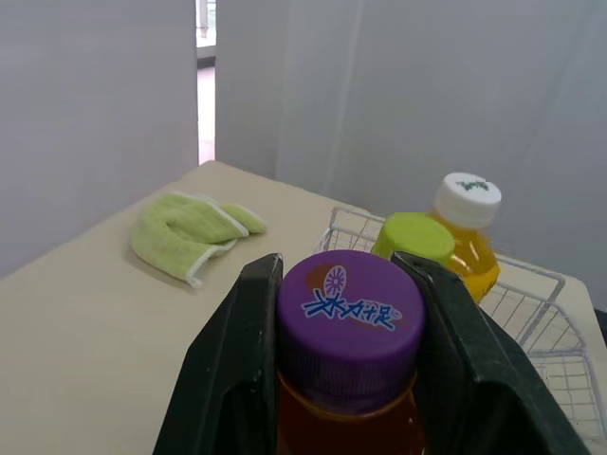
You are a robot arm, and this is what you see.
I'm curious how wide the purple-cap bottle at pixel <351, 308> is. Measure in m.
about 0.027 meters
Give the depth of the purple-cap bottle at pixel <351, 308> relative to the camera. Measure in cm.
about 7.3 centimeters
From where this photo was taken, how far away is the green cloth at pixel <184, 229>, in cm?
about 54.0 centimeters
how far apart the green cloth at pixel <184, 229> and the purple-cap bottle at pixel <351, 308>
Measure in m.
about 0.502 meters
